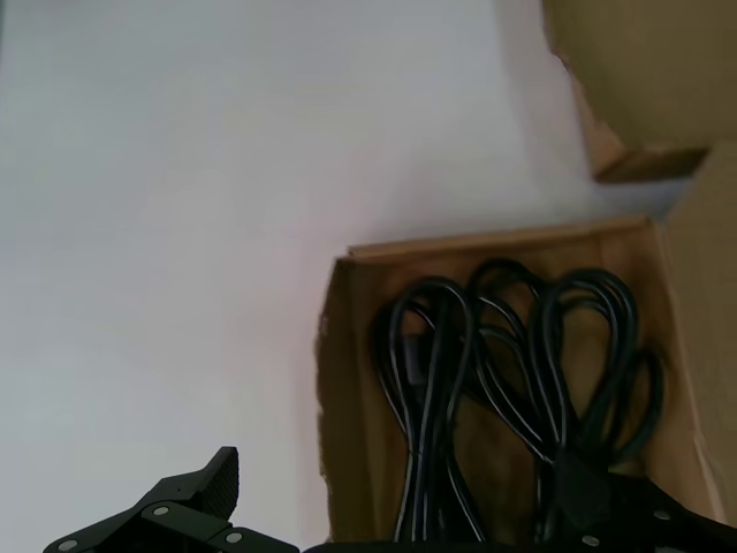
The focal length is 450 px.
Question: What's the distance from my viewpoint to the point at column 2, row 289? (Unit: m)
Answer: 0.297m

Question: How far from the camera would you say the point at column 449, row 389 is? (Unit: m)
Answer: 0.261m

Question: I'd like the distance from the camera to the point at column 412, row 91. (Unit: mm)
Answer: 326mm

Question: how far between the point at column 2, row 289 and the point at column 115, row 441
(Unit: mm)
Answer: 128mm

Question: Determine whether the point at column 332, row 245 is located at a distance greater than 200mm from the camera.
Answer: yes

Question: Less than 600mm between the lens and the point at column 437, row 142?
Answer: yes

